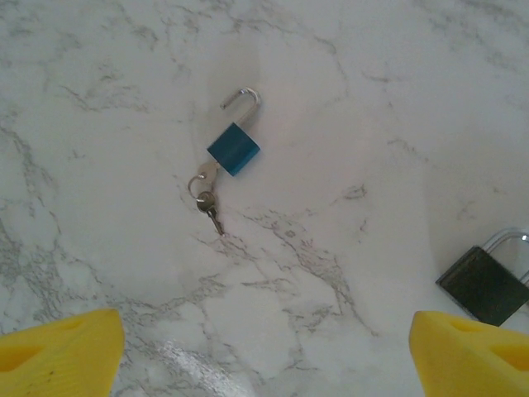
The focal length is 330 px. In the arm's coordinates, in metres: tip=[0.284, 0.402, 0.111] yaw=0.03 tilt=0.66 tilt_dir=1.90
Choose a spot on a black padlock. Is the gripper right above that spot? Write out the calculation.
Black padlock: at (481, 283)
Going straight down, the gripper lands at: (304, 297)
Offset right in the image ≈ 0.087 m
Offset up in the image ≈ 0.009 m
Image right, in the arm's axes = (cos(yaw), sin(yaw)) = (cos(0.03), sin(0.03)) = (1.000, 0.030)
Image up, in the arm's axes = (-sin(yaw), cos(yaw)) = (-0.030, 1.000)
Move = offset right * image right + offset up * image up = 0.087 * (1.000, 0.030) + 0.009 * (-0.030, 1.000) = (0.087, 0.012) m
Goal = tip + move = (0.284, 0.402) + (0.087, 0.012) = (0.371, 0.414) m
Distance to move = sqrt(0.087^2 + 0.012^2) = 0.088 m
Lined up (within 0.02 m)? 0.088 >= 0.02, so no
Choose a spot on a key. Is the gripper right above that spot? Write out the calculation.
Key: at (202, 177)
Going straight down, the gripper lands at: (304, 297)
Offset right in the image ≈ -0.063 m
Offset up in the image ≈ 0.073 m
Image right, in the arm's axes = (cos(yaw), sin(yaw)) = (cos(0.03), sin(0.03)) = (1.000, 0.030)
Image up, in the arm's axes = (-sin(yaw), cos(yaw)) = (-0.030, 1.000)
Move = offset right * image right + offset up * image up = -0.063 * (1.000, 0.030) + 0.073 * (-0.030, 1.000) = (-0.065, 0.071) m
Goal = tip + move = (0.284, 0.402) + (-0.065, 0.071) = (0.219, 0.473) m
Distance to move = sqrt((-0.065)^2 + 0.071^2) = 0.096 m
Lined up (within 0.02 m)? 0.096 >= 0.02, so no
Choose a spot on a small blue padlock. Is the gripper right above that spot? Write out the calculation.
Small blue padlock: at (233, 148)
Going straight down, the gripper lands at: (304, 297)
Offset right in the image ≈ -0.040 m
Offset up in the image ≈ 0.087 m
Image right, in the arm's axes = (cos(yaw), sin(yaw)) = (cos(0.03), sin(0.03)) = (1.000, 0.030)
Image up, in the arm's axes = (-sin(yaw), cos(yaw)) = (-0.030, 1.000)
Move = offset right * image right + offset up * image up = -0.040 * (1.000, 0.030) + 0.087 * (-0.030, 1.000) = (-0.043, 0.086) m
Goal = tip + move = (0.284, 0.402) + (-0.043, 0.086) = (0.241, 0.488) m
Distance to move = sqrt((-0.043)^2 + 0.086^2) = 0.096 m
Lined up (within 0.02 m)? 0.096 >= 0.02, so no
